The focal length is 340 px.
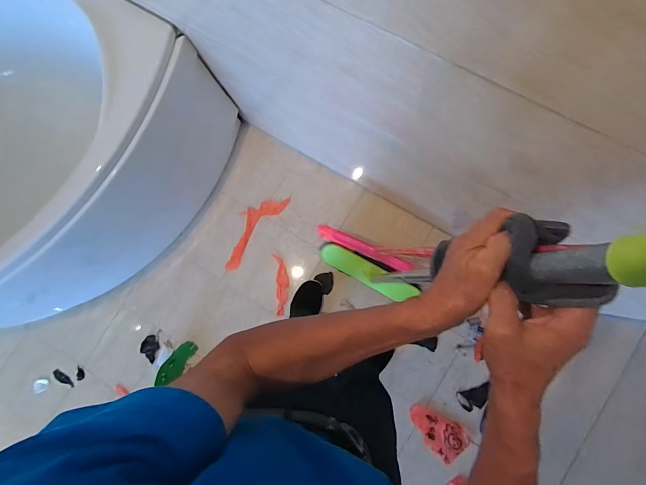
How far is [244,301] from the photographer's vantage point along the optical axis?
1.309m

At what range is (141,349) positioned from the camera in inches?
50.04

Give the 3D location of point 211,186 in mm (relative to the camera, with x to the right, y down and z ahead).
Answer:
(-444, -222, 1369)

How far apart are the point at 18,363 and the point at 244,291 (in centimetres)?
79.9

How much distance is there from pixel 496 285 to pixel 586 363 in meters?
1.046

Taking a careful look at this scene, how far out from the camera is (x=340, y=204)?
4.434ft

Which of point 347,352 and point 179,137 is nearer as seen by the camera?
point 347,352

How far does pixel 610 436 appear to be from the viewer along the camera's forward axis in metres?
0.850

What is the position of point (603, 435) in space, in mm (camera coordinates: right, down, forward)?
(706, 485, 865)

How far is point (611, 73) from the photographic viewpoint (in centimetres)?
35.0

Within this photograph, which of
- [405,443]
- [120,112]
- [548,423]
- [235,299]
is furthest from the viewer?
[235,299]

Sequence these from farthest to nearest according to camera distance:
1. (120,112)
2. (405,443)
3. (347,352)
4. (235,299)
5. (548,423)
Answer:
(235,299) > (405,443) > (548,423) > (120,112) > (347,352)

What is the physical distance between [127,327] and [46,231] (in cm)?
58.1

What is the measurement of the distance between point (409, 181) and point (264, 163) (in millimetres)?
608

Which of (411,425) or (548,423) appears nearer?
(548,423)

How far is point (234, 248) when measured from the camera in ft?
4.459

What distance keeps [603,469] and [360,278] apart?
761 millimetres

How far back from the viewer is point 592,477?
81.3 centimetres

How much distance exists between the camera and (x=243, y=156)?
140.5 centimetres

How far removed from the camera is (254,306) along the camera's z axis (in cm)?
130.8

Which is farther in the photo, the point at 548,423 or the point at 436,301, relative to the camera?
the point at 548,423

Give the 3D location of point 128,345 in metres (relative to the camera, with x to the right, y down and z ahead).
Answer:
(-0.714, 0.377, 1.269)

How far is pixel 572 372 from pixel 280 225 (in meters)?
1.089
